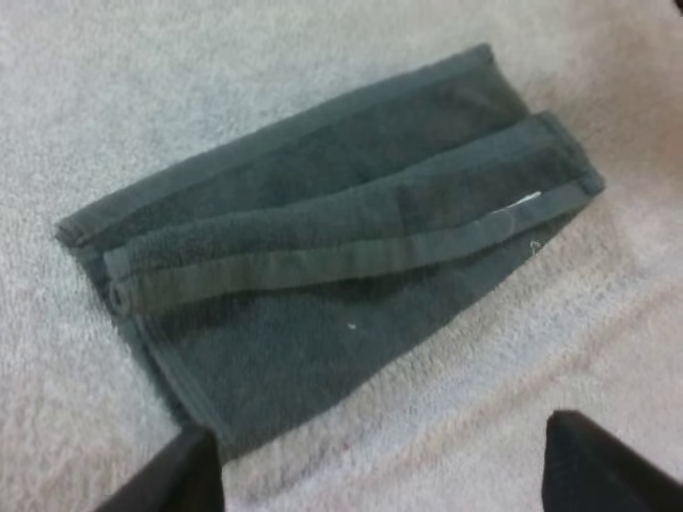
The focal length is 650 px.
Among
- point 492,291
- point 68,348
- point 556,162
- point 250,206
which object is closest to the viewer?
point 68,348

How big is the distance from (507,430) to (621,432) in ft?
0.256

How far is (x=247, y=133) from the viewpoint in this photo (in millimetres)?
319

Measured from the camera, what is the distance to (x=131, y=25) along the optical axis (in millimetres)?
311

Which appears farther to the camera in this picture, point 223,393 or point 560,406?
point 560,406

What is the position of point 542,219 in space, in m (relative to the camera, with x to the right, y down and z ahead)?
(0.112, -0.028, 0.389)

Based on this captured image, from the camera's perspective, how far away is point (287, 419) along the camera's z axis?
0.280 m

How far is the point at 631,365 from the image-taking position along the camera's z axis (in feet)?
1.253

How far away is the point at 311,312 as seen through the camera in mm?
302

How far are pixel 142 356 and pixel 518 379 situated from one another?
190 millimetres

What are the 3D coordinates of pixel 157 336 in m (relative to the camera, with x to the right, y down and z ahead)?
(-0.081, 0.029, 0.269)

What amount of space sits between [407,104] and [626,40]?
23.2 centimetres

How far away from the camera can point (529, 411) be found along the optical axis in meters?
0.338

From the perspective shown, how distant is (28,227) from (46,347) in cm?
4.9

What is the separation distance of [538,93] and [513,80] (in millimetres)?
20

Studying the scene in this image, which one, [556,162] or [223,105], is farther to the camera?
[556,162]

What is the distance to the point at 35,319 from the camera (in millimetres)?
250

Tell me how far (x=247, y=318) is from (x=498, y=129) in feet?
0.669

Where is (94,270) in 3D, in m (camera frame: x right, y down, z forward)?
(-0.106, 0.001, 0.266)

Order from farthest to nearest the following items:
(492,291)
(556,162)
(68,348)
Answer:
(556,162) → (492,291) → (68,348)

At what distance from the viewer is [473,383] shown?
1.079ft

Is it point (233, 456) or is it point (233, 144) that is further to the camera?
point (233, 144)

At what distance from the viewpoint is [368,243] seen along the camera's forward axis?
32.8 cm
